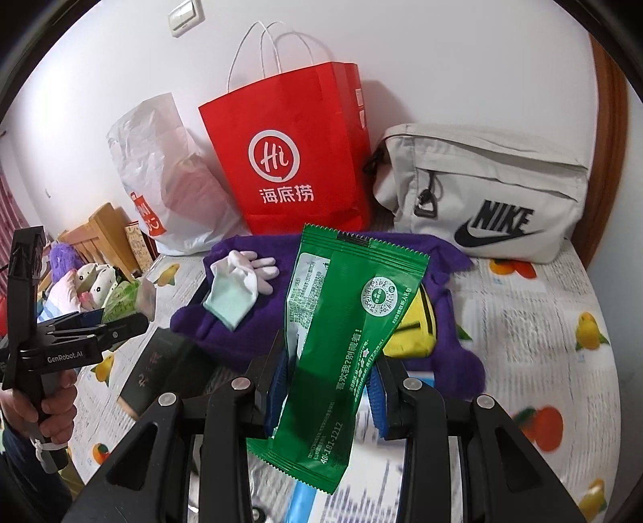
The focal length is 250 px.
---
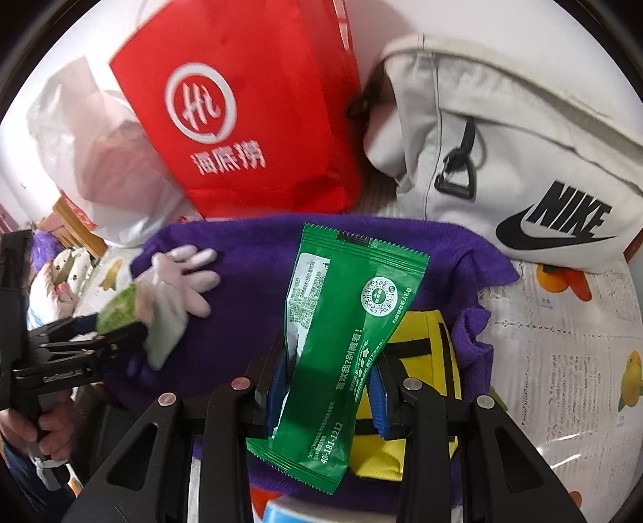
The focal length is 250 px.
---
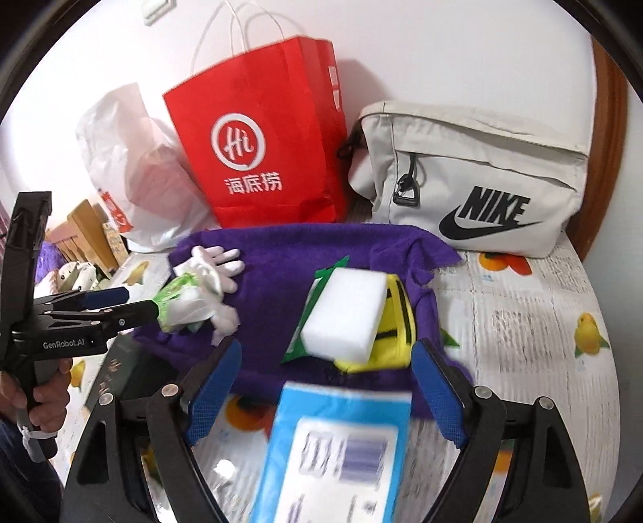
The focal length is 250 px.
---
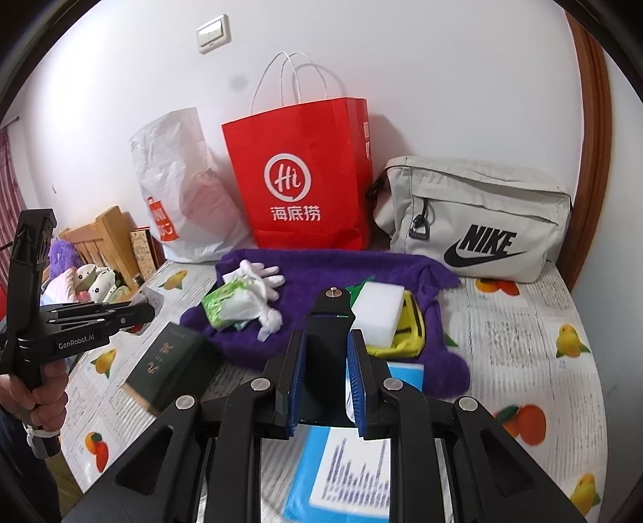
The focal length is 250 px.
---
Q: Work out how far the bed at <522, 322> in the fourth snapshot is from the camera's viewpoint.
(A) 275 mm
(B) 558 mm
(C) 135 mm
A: A
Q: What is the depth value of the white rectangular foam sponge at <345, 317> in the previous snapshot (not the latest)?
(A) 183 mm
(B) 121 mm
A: A
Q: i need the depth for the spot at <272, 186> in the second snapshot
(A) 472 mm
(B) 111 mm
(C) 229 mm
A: C
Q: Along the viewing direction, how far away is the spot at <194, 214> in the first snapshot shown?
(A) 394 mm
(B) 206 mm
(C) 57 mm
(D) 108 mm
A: A
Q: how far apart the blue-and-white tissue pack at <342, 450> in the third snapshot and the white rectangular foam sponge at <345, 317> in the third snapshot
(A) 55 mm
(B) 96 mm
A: B
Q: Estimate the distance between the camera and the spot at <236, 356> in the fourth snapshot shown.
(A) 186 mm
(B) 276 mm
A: B
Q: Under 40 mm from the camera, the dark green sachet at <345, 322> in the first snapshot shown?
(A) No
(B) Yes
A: A
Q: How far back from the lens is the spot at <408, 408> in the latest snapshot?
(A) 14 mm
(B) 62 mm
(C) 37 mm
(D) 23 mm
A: B
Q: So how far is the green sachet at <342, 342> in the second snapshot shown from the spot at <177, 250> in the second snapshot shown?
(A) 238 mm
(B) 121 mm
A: A
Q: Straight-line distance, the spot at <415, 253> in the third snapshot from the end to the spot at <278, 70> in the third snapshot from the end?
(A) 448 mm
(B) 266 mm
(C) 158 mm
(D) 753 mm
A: C
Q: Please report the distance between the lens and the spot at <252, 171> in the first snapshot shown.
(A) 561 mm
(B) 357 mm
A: B
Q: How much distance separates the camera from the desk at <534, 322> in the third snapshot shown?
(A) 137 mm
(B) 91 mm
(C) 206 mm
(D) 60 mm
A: C
